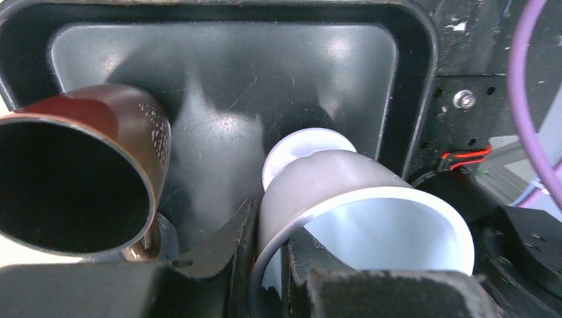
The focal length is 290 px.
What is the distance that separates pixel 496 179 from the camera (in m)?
0.25

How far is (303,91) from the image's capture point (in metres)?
0.19

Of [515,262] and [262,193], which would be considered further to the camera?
[262,193]

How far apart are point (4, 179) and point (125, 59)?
86mm

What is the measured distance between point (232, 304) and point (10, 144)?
111 mm

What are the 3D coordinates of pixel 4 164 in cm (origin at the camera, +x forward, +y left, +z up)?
(11.3, 11.2, -0.1)

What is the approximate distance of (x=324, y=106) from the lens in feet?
0.65

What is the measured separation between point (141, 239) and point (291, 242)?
3.77 inches

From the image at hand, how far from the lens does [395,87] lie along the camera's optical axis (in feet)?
0.64

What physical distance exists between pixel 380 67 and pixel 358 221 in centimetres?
10.5

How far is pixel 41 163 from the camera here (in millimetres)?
129

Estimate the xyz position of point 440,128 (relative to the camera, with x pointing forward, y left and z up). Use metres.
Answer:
(0.210, -0.115, 0.025)

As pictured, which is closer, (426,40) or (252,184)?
(426,40)

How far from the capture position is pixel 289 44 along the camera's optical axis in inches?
6.85

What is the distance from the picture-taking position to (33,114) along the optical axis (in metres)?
0.10

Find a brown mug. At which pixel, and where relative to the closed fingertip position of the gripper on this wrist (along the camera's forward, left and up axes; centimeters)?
(79,192), offset (-0.8, 9.4, 0.9)

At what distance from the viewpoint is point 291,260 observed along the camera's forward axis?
0.07 metres

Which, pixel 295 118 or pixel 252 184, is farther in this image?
pixel 252 184
